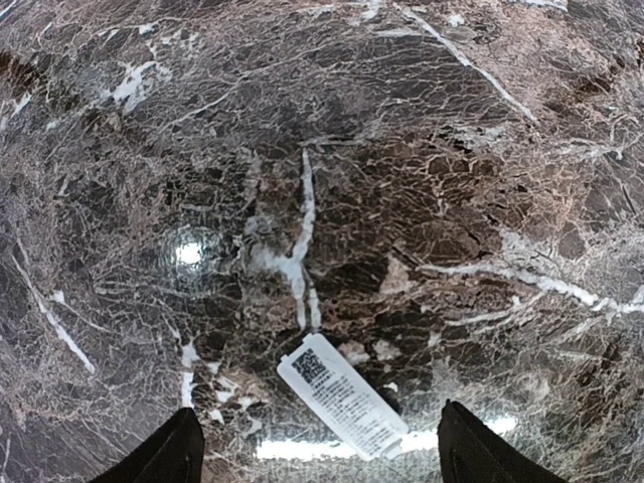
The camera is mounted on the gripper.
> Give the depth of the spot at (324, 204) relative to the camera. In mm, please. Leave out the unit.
134
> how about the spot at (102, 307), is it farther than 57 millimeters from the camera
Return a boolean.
true
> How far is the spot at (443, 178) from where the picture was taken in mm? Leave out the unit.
131
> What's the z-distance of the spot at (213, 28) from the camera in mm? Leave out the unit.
140
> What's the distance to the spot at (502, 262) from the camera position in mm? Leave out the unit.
128
